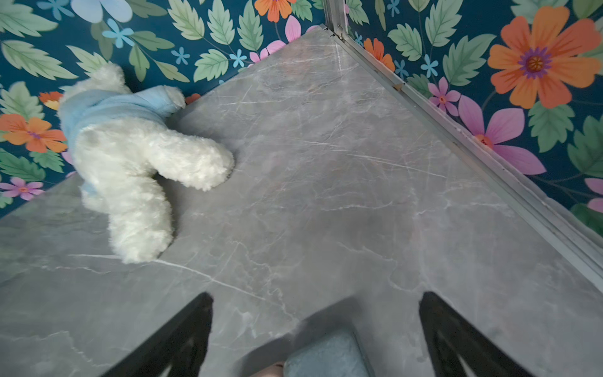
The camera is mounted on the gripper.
the white teddy bear at pixel column 131, row 156 distance to camera: 255 millimetres.
Euclidean distance point column 159, row 215 to the white teddy bear at pixel column 131, row 156: 73 millimetres.
point column 159, row 215 depth value: 271 millimetres.
point column 179, row 60 range from camera: 378 millimetres.
which nearer point column 339, row 351 or point column 463, row 95: Point column 339, row 351.
point column 286, row 109 or point column 190, row 214 farther away: Point column 286, row 109.
